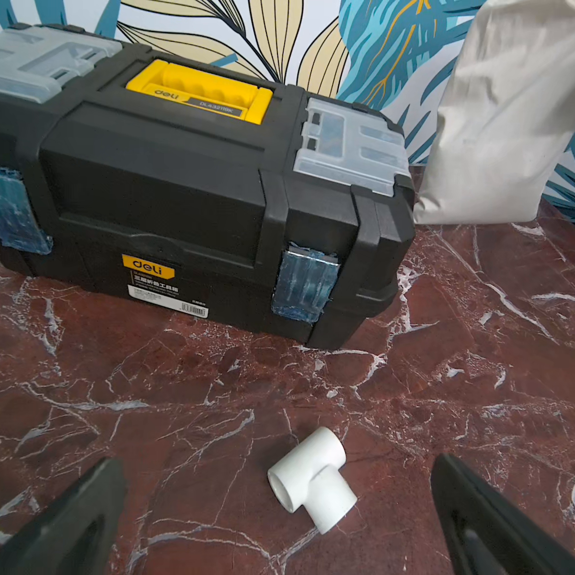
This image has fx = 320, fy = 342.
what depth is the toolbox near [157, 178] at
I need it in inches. 9.2 in.
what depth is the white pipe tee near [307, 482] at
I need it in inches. 10.0 in.
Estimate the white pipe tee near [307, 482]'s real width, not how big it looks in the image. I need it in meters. 0.060 m or so.
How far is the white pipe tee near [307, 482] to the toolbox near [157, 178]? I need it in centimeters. ~24.5 cm
